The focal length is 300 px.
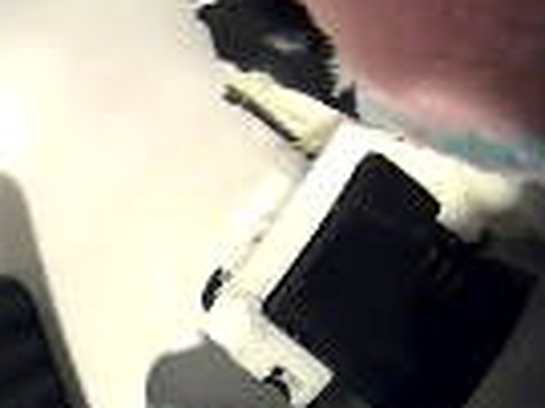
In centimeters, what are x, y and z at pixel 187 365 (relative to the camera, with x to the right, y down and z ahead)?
(-4.8, 10.2, 17.2)

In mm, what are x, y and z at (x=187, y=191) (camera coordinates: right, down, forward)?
(-46, -8, 169)

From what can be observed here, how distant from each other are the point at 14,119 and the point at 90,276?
0.152 metres

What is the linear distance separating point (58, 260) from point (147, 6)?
19.2 cm

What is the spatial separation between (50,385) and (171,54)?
10.77 inches

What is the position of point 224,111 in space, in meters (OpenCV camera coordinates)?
(-0.023, -0.050, 0.164)

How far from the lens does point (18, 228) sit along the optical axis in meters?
0.191

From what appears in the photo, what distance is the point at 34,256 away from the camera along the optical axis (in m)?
0.189

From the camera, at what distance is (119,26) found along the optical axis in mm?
171

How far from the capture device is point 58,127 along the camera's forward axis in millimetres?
181

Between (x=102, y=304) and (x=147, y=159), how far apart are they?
0.108 m

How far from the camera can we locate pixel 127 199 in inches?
6.87

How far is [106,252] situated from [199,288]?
7.0cm

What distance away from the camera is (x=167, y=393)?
17.4 cm

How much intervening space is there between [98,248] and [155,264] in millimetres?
46

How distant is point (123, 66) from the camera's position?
0.172 meters

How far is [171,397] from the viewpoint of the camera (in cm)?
17.4

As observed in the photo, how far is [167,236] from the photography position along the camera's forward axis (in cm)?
17.1
